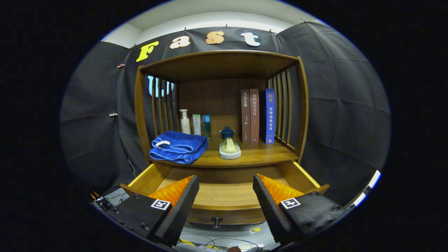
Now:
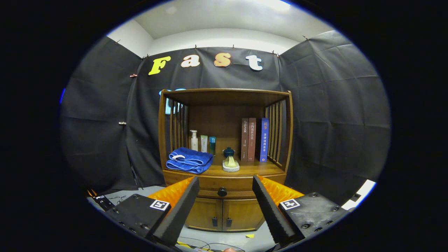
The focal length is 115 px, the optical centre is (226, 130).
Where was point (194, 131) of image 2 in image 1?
[183, 111]
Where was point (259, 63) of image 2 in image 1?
[256, 39]
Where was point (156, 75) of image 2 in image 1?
[144, 60]
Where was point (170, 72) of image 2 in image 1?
[159, 56]
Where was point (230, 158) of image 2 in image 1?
[228, 140]
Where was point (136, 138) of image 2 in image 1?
[129, 128]
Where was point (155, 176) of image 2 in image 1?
hidden
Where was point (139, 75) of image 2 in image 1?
[127, 64]
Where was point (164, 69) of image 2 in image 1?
[152, 54]
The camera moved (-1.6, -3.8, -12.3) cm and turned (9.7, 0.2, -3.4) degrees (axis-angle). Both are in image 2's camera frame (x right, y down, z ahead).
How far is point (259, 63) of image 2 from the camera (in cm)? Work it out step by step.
Match in image 1: (256, 39)
Lens distortion: too large to triangulate
Depth by eye ≈ 113.9 cm
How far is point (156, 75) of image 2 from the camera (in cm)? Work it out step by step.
Match in image 1: (144, 60)
Lens distortion: too large to triangulate
Depth by eye ≈ 104.4 cm
